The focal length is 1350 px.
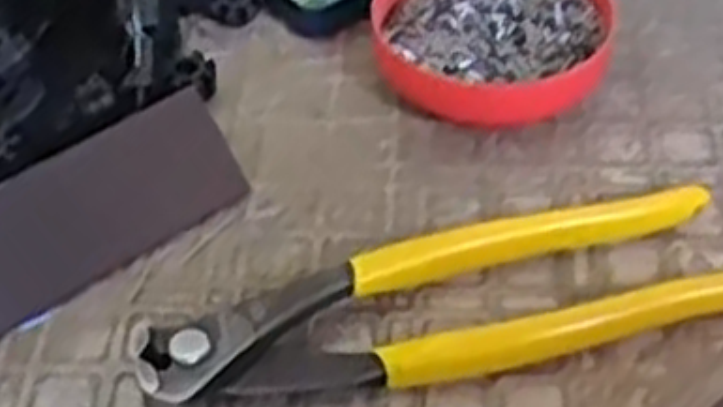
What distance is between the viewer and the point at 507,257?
1.259 feet

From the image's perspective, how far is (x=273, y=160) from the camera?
0.421m

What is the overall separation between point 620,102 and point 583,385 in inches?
4.73

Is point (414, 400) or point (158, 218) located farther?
point (158, 218)

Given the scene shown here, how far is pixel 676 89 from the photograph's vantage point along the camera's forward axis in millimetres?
443

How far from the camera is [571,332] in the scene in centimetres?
35.7

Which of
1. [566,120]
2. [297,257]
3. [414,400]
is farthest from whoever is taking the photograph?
[566,120]

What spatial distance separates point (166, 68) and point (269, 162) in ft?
0.155

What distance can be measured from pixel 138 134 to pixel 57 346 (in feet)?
0.225

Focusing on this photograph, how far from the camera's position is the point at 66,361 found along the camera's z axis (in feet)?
1.202

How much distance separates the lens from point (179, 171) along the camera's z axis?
402 mm

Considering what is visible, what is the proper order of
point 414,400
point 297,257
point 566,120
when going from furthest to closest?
point 566,120, point 297,257, point 414,400

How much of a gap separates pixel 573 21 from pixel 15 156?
0.603 feet

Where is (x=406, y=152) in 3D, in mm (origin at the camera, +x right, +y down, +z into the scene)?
(14, -16, 421)

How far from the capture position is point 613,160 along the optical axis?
0.417 meters

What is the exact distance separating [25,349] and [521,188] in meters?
0.152

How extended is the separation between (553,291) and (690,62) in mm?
122

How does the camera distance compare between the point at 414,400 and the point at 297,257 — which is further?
the point at 297,257

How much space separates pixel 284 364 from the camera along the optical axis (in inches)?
13.97

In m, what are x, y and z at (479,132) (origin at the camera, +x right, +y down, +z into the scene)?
(0.037, -0.023, 0.424)

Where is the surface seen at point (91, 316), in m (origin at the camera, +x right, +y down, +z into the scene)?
(-0.074, 0.031, 0.378)

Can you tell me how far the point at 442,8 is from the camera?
1.518 feet
